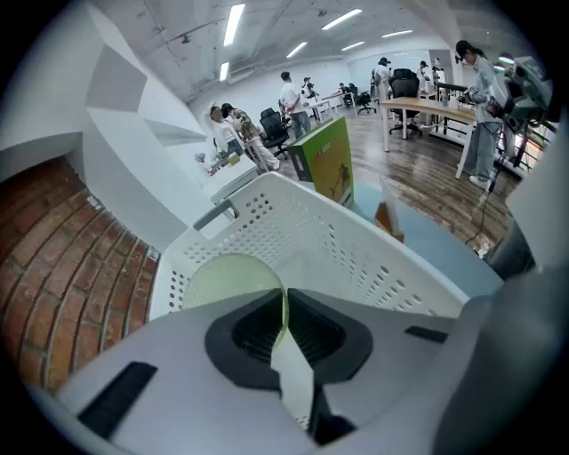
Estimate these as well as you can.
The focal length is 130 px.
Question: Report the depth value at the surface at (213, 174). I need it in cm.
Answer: 139.2 cm

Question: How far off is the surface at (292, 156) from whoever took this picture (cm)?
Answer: 19.7 cm

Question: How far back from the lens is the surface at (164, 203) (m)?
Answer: 0.378 m

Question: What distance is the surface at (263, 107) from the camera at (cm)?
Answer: 356.1 cm

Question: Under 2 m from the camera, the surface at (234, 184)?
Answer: Yes

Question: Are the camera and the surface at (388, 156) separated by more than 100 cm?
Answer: Yes

